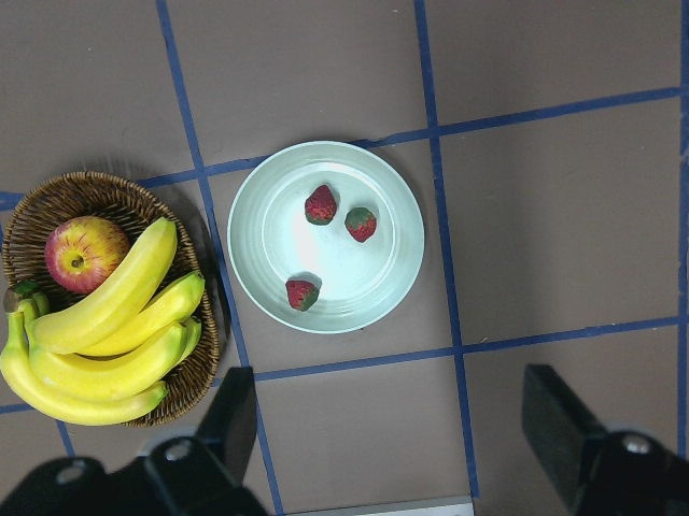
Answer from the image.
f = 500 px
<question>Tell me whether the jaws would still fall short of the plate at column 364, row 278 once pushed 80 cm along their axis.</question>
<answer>No</answer>
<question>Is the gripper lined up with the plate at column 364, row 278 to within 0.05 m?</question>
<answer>No</answer>
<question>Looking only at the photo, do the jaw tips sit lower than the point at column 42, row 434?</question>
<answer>No</answer>
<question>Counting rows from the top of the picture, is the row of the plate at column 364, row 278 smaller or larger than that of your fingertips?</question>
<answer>Smaller</answer>
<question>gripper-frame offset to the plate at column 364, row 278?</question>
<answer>Left 0.8 cm, down 6.2 cm and forward 37.0 cm</answer>
